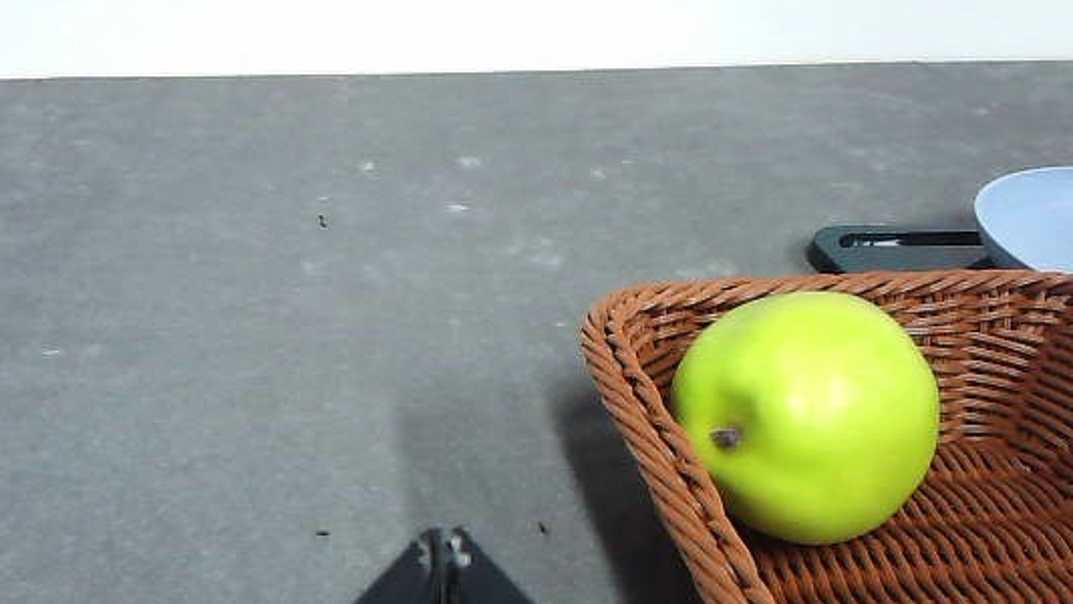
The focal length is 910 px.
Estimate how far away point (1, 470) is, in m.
0.327
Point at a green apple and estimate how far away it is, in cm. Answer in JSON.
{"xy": [802, 395], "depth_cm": 24.5}
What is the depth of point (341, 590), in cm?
28.4
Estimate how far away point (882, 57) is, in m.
0.793
